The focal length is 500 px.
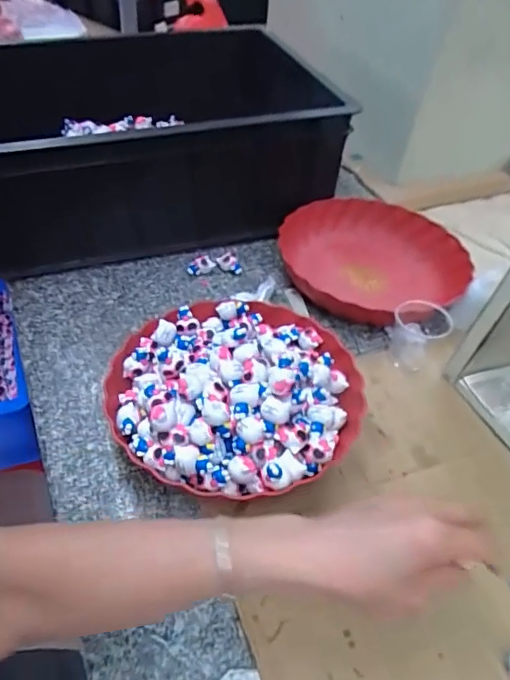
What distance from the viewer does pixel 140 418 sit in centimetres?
45.4

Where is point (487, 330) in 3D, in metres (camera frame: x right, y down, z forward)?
(0.230, -0.008, 0.511)

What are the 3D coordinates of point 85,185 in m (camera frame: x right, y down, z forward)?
(-0.208, -0.187, 0.608)

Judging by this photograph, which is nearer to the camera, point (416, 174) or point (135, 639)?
point (135, 639)

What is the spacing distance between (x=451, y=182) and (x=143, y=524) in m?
0.84

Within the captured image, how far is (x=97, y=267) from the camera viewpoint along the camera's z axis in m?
0.68

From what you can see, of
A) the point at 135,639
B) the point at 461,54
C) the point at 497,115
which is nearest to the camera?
the point at 135,639

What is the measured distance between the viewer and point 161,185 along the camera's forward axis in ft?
2.10

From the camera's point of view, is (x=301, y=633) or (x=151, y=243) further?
(x=151, y=243)

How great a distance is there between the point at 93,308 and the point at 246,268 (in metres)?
0.21

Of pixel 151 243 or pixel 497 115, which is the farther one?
pixel 497 115

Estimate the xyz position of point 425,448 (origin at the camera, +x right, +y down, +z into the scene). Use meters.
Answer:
(0.174, 0.112, 0.513)

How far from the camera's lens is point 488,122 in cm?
87.9

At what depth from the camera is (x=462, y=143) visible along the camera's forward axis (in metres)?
0.90

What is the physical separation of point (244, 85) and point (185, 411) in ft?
2.44

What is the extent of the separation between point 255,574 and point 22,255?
526 mm

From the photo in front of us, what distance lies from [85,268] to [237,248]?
8.53 inches

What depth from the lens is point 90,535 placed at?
1.023ft

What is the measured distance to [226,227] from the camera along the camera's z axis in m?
0.72

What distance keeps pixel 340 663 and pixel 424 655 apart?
2.48 inches

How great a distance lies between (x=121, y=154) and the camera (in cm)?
58.9

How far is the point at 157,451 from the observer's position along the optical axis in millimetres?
424

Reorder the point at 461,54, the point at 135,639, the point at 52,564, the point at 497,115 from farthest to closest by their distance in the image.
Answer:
the point at 497,115, the point at 461,54, the point at 135,639, the point at 52,564
